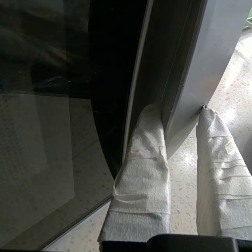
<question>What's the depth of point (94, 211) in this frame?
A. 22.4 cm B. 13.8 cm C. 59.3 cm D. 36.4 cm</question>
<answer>A</answer>
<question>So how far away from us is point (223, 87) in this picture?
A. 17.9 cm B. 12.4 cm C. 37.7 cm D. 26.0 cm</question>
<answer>C</answer>
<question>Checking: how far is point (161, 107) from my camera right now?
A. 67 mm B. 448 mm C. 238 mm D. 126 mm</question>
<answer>D</answer>
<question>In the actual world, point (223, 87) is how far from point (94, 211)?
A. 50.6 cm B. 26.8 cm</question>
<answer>B</answer>
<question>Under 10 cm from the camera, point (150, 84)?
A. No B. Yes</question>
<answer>A</answer>
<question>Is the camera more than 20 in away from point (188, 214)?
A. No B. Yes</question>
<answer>A</answer>
